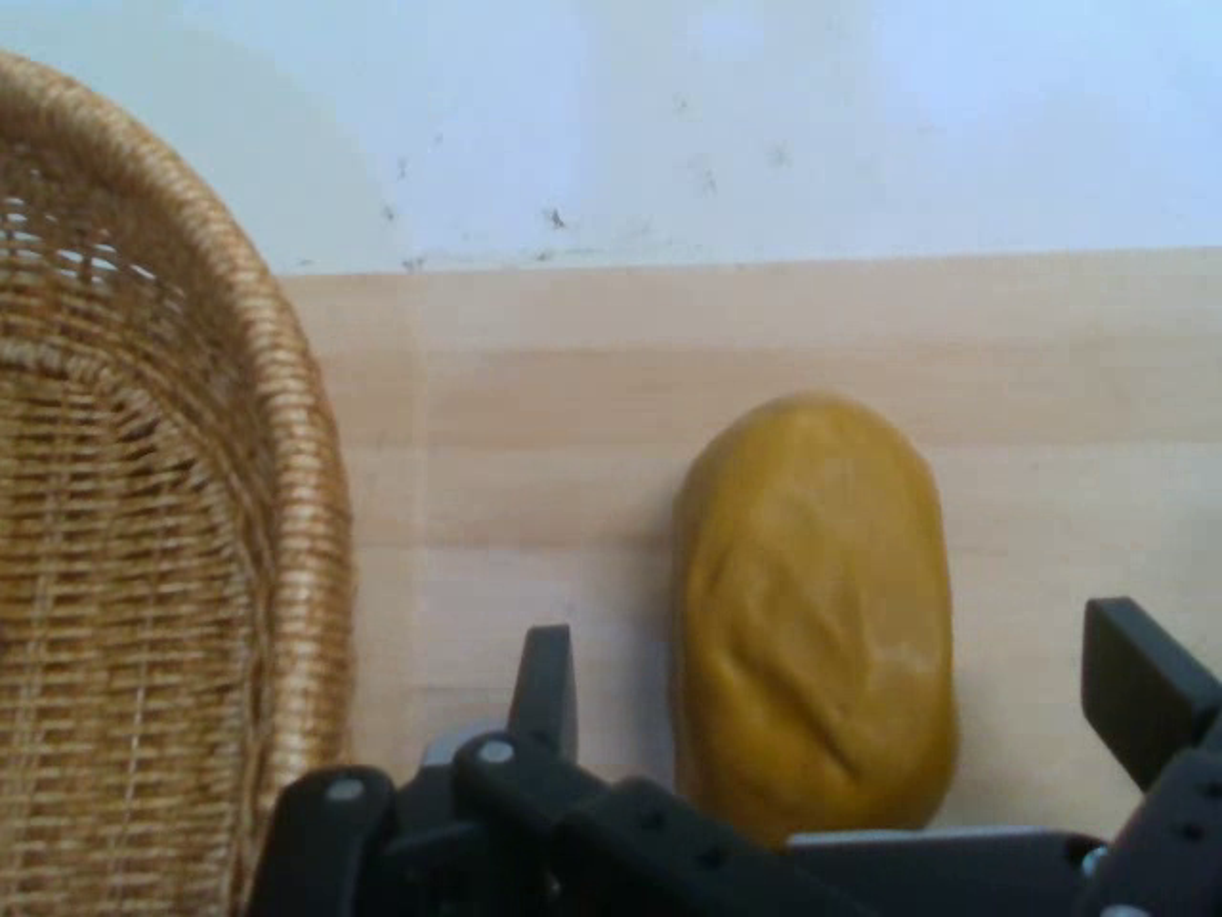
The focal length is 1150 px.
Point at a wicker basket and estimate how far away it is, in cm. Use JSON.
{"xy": [172, 631], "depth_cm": 25.8}
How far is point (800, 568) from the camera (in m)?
0.204
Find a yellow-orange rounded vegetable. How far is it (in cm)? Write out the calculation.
Location: (816, 608)
Edges: (675, 626), (950, 609)
Span in pixels = √((950 - 675)² + (626 - 609)²) = 276 px
Actual span ≈ 4.8 cm
Depth = focal length × actual span / span in pixels = 1150 × 4.8 / 276 = 20.0 cm
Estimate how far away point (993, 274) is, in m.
0.281
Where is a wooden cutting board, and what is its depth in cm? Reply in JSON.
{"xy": [535, 442], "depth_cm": 27.9}
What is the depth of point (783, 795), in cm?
19.0
